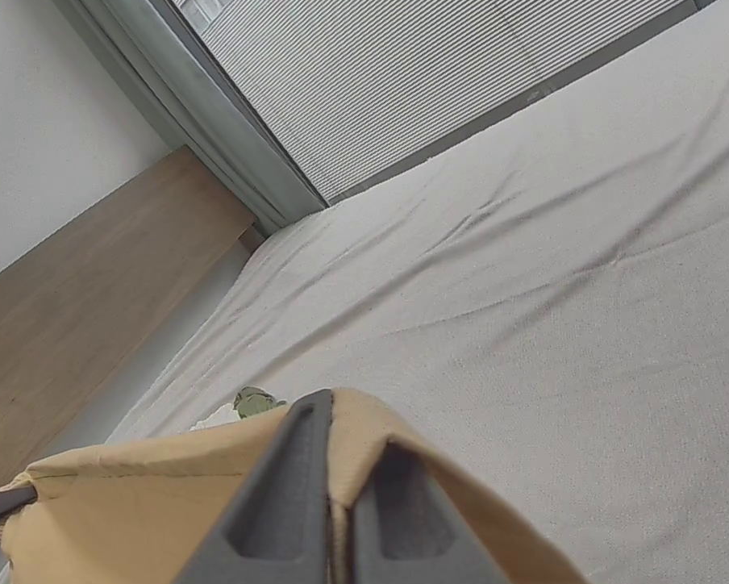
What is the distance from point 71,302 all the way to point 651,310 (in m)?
1.208

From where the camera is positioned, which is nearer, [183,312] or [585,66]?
[585,66]

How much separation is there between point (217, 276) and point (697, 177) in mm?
1326

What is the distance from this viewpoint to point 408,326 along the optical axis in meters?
0.608

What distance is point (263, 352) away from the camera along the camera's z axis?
822 mm

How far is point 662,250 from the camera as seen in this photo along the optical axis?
0.395m

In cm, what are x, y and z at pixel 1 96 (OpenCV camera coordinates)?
(-112.9, -53.1, 92.0)

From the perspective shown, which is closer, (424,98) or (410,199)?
(410,199)

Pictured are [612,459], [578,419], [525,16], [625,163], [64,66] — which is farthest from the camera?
[64,66]

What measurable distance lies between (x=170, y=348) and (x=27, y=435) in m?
0.467

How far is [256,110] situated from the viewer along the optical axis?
52.92 inches

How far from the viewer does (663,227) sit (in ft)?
1.348

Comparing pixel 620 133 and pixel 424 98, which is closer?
pixel 620 133

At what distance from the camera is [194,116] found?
124.1 centimetres

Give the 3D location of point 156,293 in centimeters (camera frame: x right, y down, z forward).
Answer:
(-60.8, 2.5, 116.5)

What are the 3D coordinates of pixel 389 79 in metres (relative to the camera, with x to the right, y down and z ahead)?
(0.082, -0.621, 1.135)

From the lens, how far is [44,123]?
1030 mm

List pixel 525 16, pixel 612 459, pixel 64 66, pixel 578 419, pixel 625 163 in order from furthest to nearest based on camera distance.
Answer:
pixel 64 66 > pixel 525 16 > pixel 625 163 > pixel 578 419 > pixel 612 459

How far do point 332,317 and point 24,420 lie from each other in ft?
2.605

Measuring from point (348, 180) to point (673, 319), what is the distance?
1188 millimetres

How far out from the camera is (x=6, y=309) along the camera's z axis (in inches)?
33.56

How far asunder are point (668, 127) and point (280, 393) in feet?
2.353

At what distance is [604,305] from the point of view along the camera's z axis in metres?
0.409
